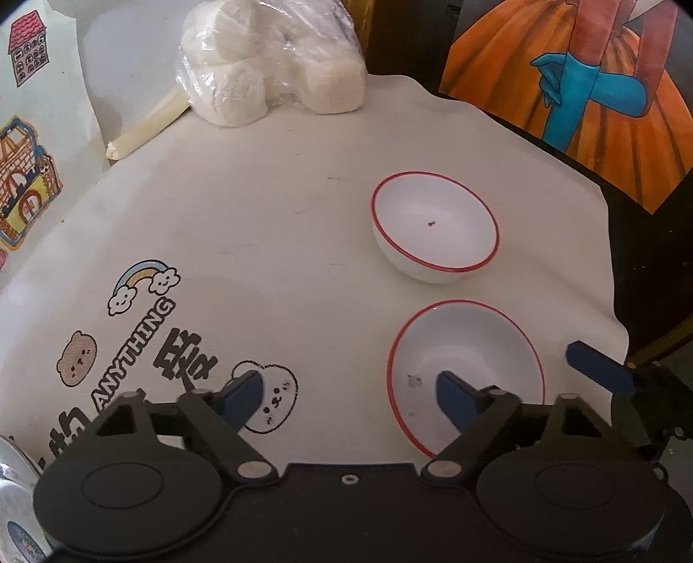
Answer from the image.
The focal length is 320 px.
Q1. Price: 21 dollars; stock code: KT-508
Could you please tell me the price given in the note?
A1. 21 dollars

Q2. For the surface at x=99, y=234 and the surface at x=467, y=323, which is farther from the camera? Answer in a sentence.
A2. Of the pair the surface at x=99, y=234 and the surface at x=467, y=323, the one farther out is the surface at x=99, y=234.

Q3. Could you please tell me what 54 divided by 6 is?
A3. It is 9.

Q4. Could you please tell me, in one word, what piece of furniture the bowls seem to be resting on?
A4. Table

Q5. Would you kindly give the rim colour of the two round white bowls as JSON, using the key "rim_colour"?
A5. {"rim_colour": "red"}

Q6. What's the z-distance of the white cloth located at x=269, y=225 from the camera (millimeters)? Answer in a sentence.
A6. The camera's distance to the white cloth located at x=269, y=225 comes out to 225 mm.

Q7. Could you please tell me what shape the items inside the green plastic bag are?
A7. The bag is clear, not green; the items look rounded.

